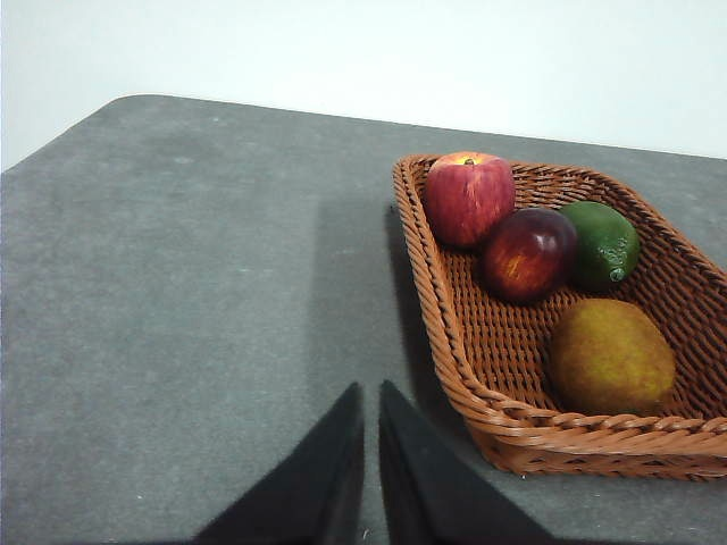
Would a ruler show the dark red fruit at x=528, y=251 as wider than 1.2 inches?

Yes

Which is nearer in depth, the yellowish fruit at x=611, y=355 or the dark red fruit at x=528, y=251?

The yellowish fruit

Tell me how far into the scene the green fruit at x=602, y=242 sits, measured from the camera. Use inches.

13.8 inches

